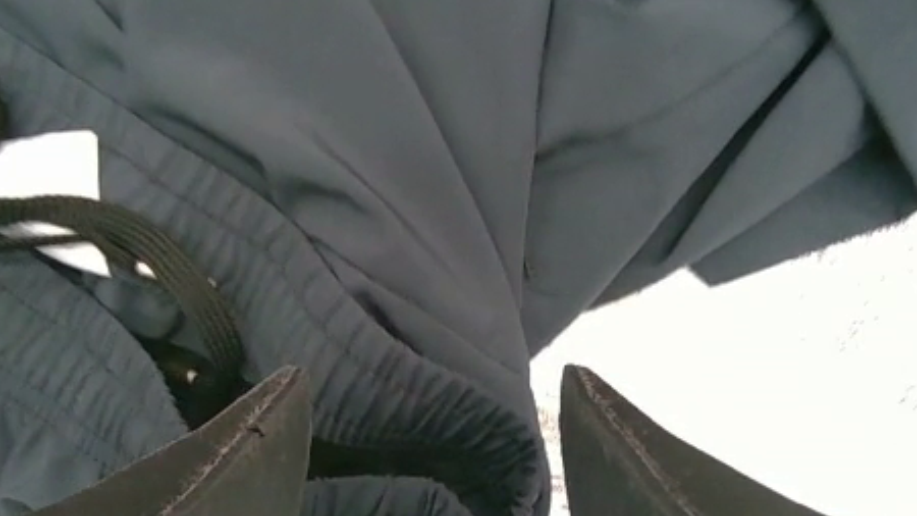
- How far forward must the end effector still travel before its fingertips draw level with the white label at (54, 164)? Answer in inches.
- 3.4in from the fingertips.
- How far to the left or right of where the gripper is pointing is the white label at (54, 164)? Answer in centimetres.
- Looks like 10.7cm to the left.
